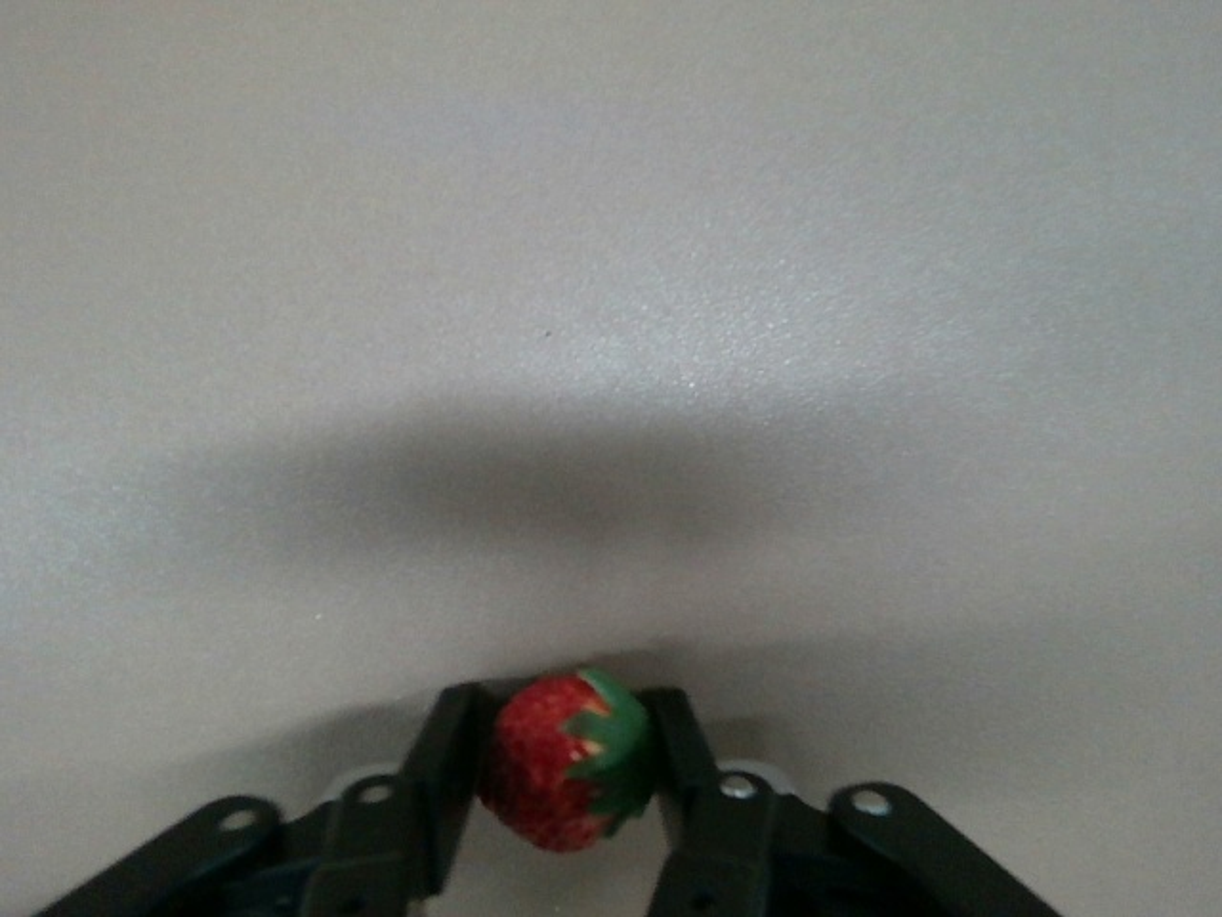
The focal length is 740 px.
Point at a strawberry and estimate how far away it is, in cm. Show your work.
Position in the image: (566, 778)
Endpoints: (507, 824), (634, 697)
Size in the image = sqrt((634 - 507)^2 + (824 - 697)^2) = 180 px
Physical size: about 3.2 cm
Depth = focal length * physical size / size in the image = 740 * 3.2 / 180 = 13.2 cm
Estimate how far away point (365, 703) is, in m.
0.156
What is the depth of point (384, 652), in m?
0.155
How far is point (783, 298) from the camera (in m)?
0.149
